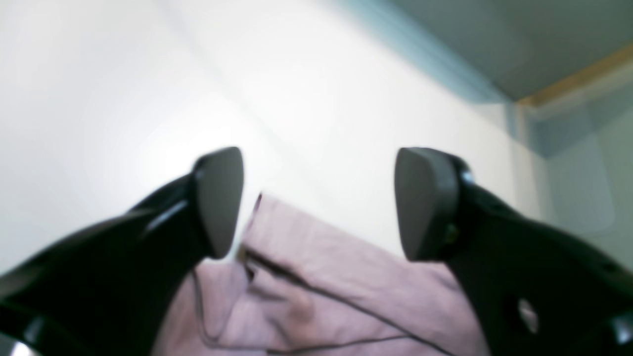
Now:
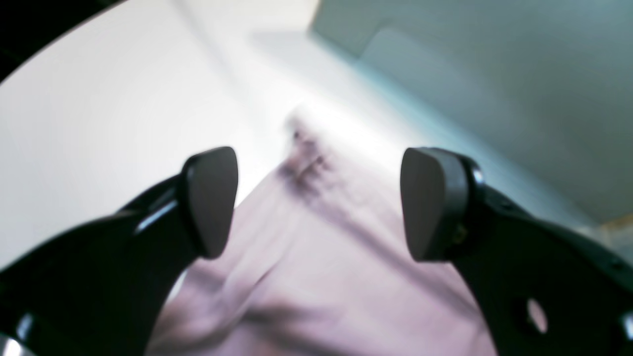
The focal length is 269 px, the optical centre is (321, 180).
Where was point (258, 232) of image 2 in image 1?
[162, 84]
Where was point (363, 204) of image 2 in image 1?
[286, 64]
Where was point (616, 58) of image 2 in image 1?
out of view
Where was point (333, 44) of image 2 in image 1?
out of view
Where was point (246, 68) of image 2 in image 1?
out of view
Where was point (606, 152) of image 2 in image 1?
[530, 17]
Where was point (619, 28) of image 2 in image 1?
out of view
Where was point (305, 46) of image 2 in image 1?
out of view
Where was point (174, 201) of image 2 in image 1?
on the gripper
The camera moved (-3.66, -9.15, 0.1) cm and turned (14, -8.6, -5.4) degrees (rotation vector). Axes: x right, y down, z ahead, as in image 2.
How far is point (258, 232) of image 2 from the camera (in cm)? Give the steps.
In image 1: (162, 84)
Lens distortion: small
Without the rotation = (162, 84) rotated by (-14, 8.6, 5.4) degrees = (225, 147)
Shift in y = 147 - 232 = -85 px
Pixels from centre = 147 - 180 = -33 px
Depth = (focal length * move down - pixels from centre * move ahead) / shift = (269 * (-9.15) - (-33) * 0.1) / (-85) = (-2461.35 - (-3.3)) / (-85) = -2458.05 / (-85) = 28.9 cm
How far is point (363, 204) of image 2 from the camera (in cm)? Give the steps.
In image 1: (286, 64)
Lens distortion: small
Without the rotation = (286, 64) rotated by (-14, 8.6, 5.4) degrees = (335, 136)
Shift in y = 136 - 204 = -68 px
Pixels from centre = 136 - 180 = -44 px
Depth = (focal length * move down - pixels from centre * move ahead) / shift = (269 * (-9.15) - (-44) * 0.1) / (-68) = (-2461.35 - (-4.4)) / (-68) = -2456.95 / (-68) = 36.1 cm
